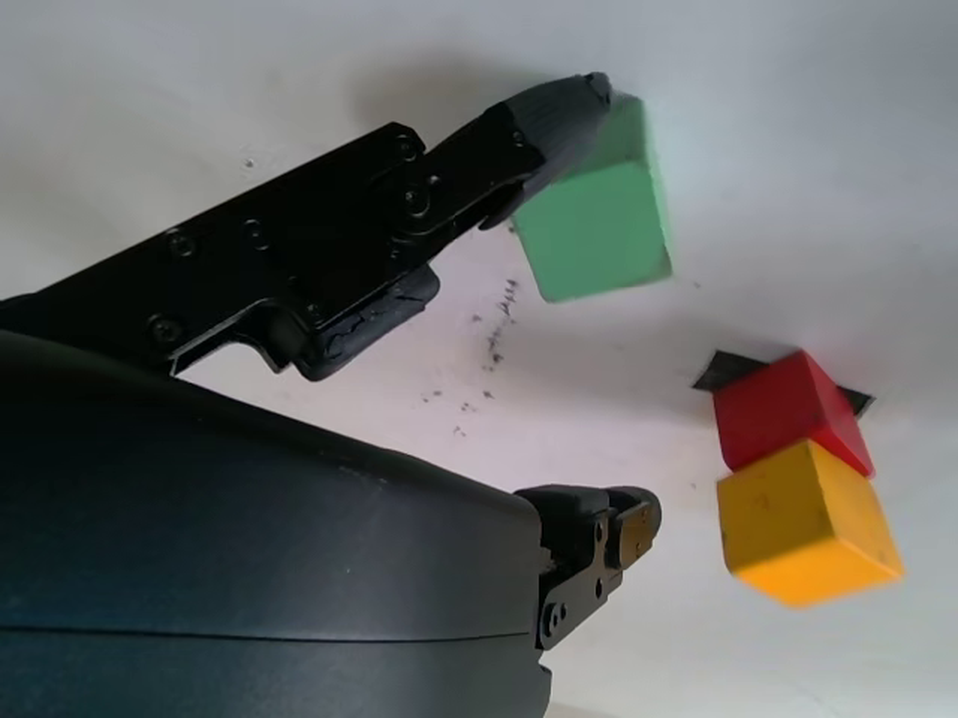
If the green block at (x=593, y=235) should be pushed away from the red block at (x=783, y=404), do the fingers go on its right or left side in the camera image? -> right
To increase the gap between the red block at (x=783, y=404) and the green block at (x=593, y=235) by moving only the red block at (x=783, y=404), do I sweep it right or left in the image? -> right
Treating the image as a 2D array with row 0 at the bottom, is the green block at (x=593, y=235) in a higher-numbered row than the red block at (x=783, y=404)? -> yes
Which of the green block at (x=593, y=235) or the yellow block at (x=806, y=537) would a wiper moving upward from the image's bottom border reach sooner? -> the yellow block
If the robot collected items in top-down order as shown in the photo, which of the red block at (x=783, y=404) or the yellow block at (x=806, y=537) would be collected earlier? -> the red block
